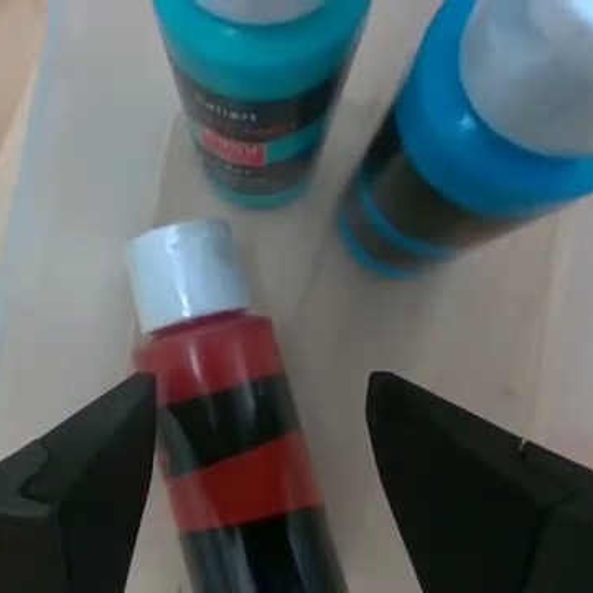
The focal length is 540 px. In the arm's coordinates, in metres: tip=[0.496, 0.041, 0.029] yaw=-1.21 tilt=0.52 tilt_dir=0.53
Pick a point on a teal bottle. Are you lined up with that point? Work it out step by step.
Teal bottle: pixel (252, 83)
Spot straight below the gripper: (272, 394)
Error right in the picture ≈ -0.001 m
Error up in the picture ≈ 0.045 m
Picture right, in the arm's axes = (cos(yaw), sin(yaw)) = (cos(-1.21), sin(-1.21)) = (0.353, -0.936)
Picture up, in the arm's axes = (-sin(yaw), cos(yaw)) = (0.936, 0.353)
Move = error right × picture right + error up × picture up = -0.001 × (0.353, -0.936) + 0.045 × (0.936, 0.353) = (0.042, 0.017) m
New position = tip + move = (0.496, 0.041) + (0.042, 0.017) = (0.538, 0.058) m
Distance to move = √(0.042² + 0.017²) = 0.045 m
Lined up (within 0.02 m)? 0.045 ≥ 0.02, so no
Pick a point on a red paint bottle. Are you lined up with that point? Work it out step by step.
Red paint bottle: pixel (216, 432)
Spot straight below the gripper: (272, 394)
Error right in the picture ≈ -0.011 m
Error up in the picture ≈ -0.007 m
Picture right, in the arm's axes = (cos(yaw), sin(yaw)) = (cos(-1.21), sin(-1.21)) = (0.353, -0.936)
Picture up, in the arm's axes = (-sin(yaw), cos(yaw)) = (0.936, 0.353)
Move = error right × picture right + error up × picture up = -0.011 × (0.353, -0.936) + (-0.007) × (0.936, 0.353) = (-0.010, 0.008) m
New position = tip + move = (0.496, 0.041) + (-0.010, 0.008) = (0.486, 0.049) m
Distance to move = √((-0.010)² + 0.008²) = 0.013 m
Lined up (within 0.02 m)? 0.013 < 0.02, so yes
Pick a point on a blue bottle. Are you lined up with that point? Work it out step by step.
Blue bottle: pixel (516, 132)
Spot straight below the gripper: (272, 394)
Error right in the picture ≈ 0.031 m
Error up in the picture ≈ 0.031 m
Picture right, in the arm's axes = (cos(yaw), sin(yaw)) = (cos(-1.21), sin(-1.21)) = (0.353, -0.936)
Picture up, in the arm's axes = (-sin(yaw), cos(yaw)) = (0.936, 0.353)
Move = error right × picture right + error up × picture up = 0.031 × (0.353, -0.936) + 0.031 × (0.936, 0.353) = (0.040, -0.018) m
New position = tip + move = (0.496, 0.041) + (0.040, -0.018) = (0.536, 0.023) m
Distance to move = √(0.040² + (-0.018)²) = 0.044 m
Lined up (within 0.02 m)? 0.044 ≥ 0.02, so no
